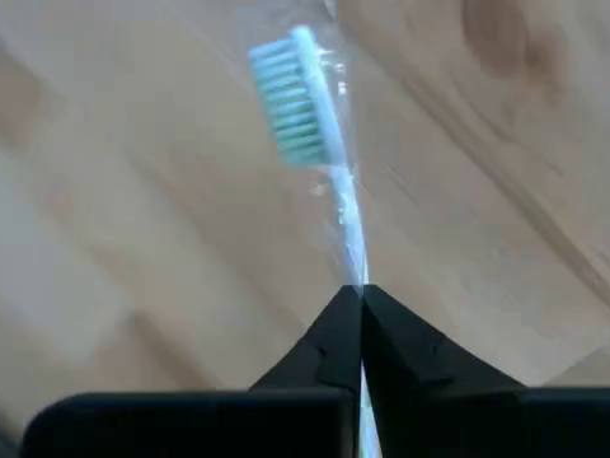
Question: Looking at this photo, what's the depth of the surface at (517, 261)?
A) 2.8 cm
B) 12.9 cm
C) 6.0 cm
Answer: B) 12.9 cm

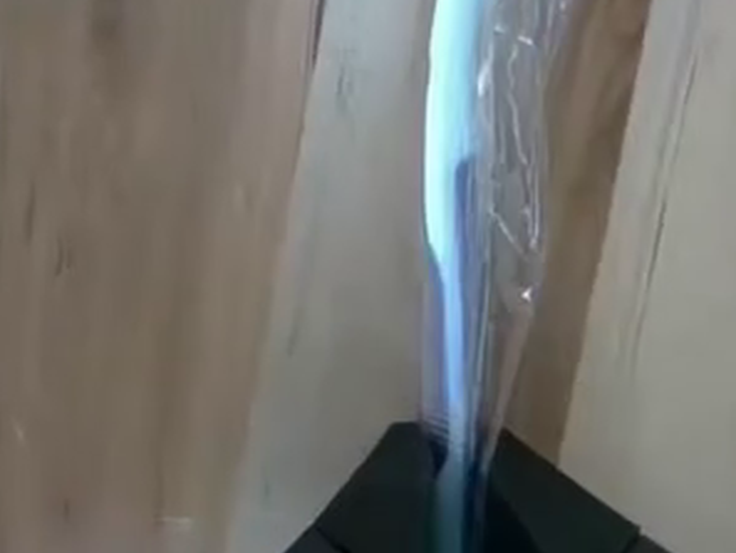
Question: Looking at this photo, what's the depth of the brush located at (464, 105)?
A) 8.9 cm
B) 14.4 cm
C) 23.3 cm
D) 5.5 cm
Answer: A) 8.9 cm

